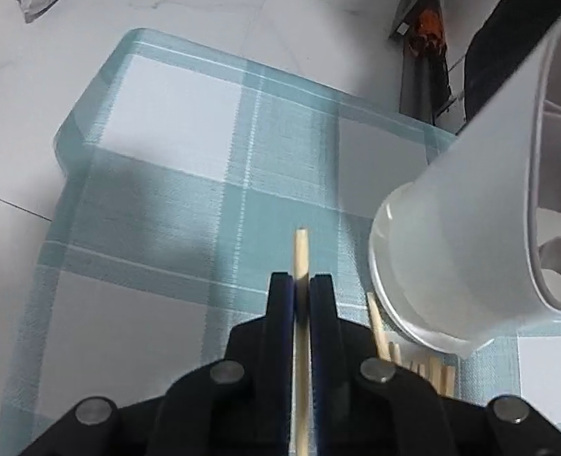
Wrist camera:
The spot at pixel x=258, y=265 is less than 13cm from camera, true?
no
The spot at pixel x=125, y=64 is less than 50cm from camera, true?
yes
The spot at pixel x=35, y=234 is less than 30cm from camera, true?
no
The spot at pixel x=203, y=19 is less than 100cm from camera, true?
yes
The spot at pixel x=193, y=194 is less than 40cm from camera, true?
yes
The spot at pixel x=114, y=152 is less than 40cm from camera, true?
yes
